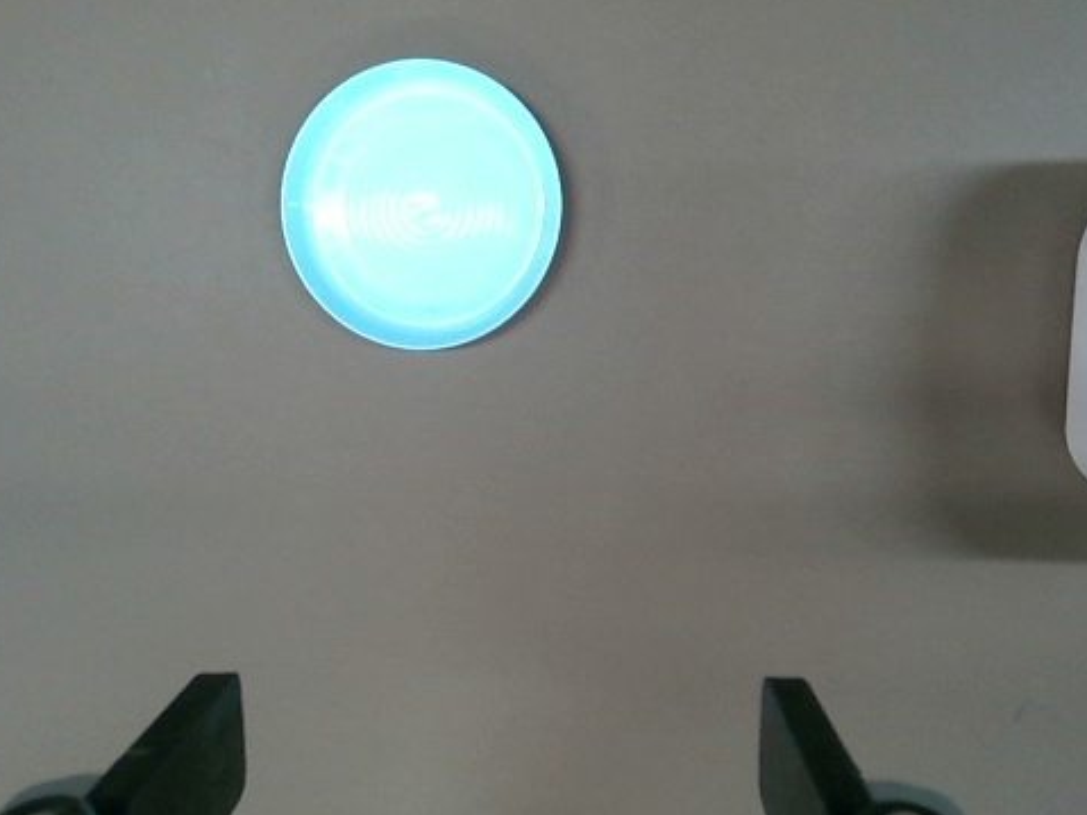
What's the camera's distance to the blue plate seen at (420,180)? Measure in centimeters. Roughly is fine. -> Roughly 58 centimeters
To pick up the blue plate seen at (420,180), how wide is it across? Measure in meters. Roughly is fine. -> Roughly 0.18 meters
